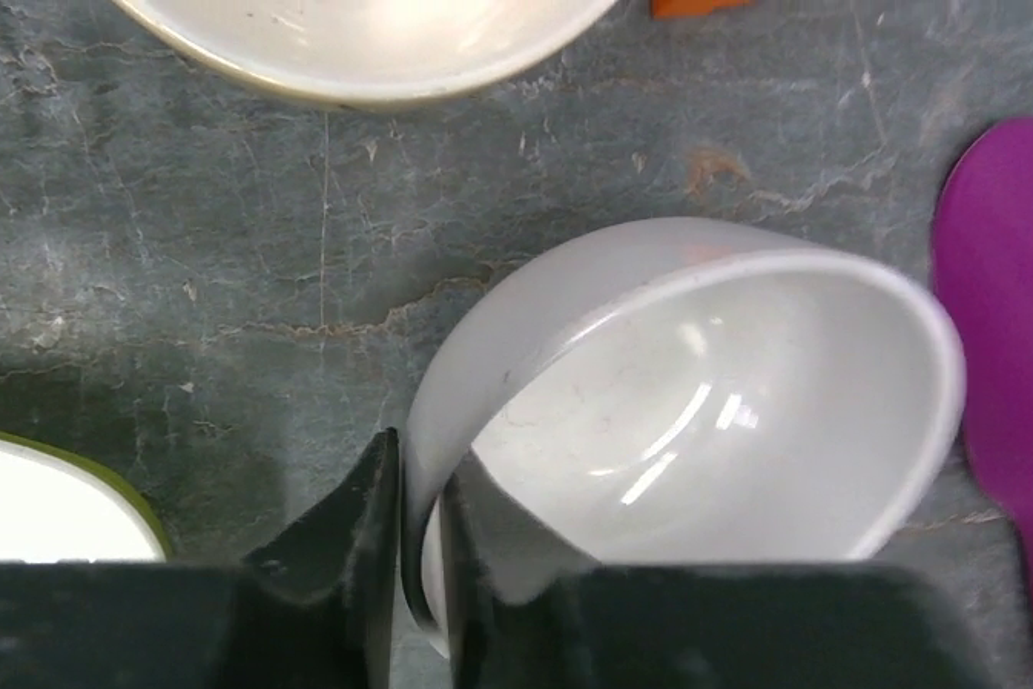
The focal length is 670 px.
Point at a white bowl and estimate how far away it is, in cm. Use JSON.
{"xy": [694, 384], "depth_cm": 15.6}
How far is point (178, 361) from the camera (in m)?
0.167
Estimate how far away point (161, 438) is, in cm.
16.8
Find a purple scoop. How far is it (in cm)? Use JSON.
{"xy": [1006, 234], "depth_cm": 18.6}
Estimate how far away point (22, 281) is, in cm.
15.8
